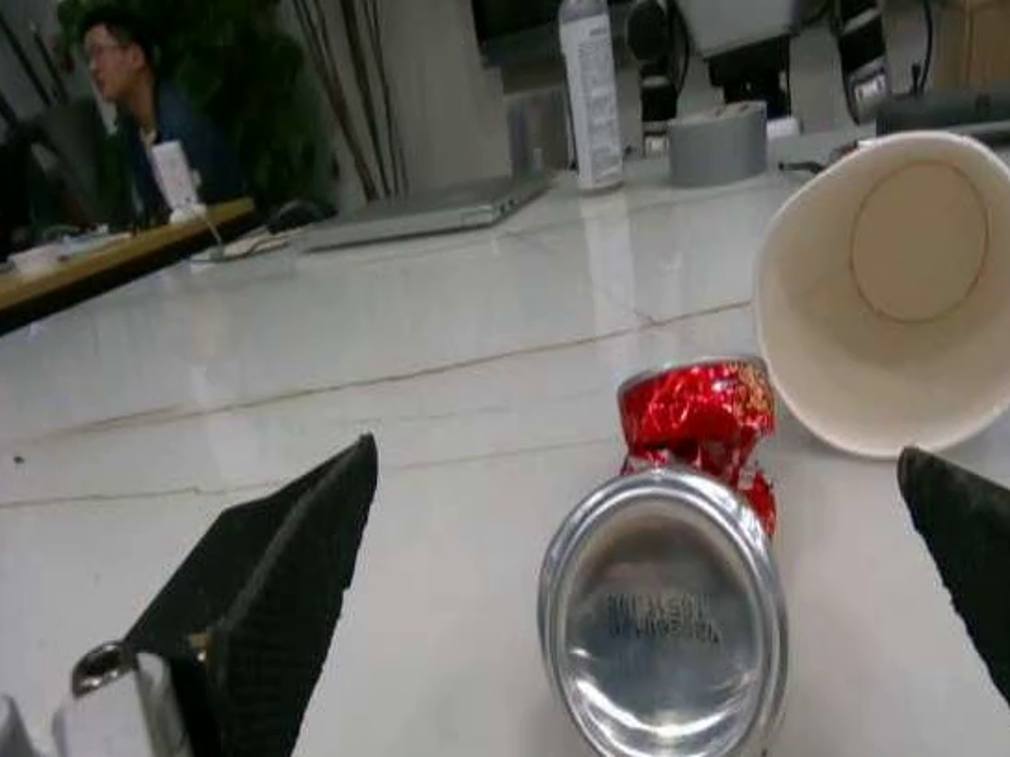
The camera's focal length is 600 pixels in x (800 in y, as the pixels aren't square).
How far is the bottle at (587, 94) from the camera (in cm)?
66.5
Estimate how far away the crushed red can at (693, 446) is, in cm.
19.8
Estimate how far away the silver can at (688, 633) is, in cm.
13.2
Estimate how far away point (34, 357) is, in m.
0.63
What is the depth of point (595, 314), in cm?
39.3
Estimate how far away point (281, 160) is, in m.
2.81
